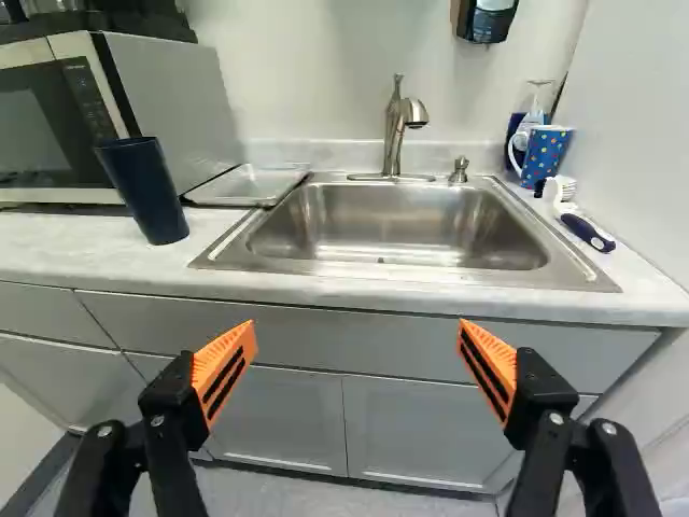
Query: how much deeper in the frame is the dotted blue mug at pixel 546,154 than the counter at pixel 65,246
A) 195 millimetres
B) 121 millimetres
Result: B) 121 millimetres
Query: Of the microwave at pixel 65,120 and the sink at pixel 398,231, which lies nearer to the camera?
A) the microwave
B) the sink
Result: A) the microwave
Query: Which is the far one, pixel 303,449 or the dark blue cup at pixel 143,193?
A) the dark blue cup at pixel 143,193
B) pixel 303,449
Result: B) pixel 303,449
